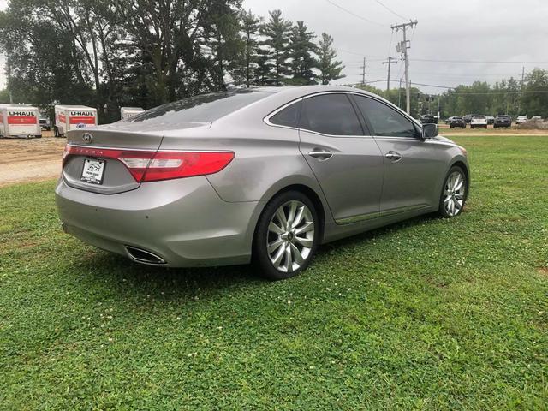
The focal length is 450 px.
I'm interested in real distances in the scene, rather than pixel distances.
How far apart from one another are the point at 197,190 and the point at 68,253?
75.5 inches

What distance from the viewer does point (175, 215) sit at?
2.77 meters

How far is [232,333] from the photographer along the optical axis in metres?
2.63

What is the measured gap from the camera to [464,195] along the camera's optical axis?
552 cm

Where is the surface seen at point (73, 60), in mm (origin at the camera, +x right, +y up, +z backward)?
(-18904, 13664, -42438)

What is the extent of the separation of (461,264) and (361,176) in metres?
1.09

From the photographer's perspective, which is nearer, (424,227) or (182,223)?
(182,223)

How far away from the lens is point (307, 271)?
3578 millimetres

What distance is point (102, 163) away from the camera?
3049 mm

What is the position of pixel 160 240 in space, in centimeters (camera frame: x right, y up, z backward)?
(-70, -21, -278)

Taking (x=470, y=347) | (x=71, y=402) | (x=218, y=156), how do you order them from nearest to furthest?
1. (x=71, y=402)
2. (x=470, y=347)
3. (x=218, y=156)

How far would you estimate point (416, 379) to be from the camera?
219cm

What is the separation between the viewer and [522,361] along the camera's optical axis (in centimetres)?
233

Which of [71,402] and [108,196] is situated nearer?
[71,402]

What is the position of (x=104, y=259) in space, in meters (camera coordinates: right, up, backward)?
(-1.45, -0.46, -3.85)

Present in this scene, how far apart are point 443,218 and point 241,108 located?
119 inches

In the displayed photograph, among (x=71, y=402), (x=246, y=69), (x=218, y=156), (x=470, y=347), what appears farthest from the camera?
(x=246, y=69)

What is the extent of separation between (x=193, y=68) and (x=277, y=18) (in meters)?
20.1

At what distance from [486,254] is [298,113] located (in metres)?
2.06

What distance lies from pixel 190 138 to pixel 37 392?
1608mm

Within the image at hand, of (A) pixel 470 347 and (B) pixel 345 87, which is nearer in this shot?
(A) pixel 470 347

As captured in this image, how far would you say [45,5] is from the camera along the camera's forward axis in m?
39.8

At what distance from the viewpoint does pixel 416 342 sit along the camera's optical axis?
251cm
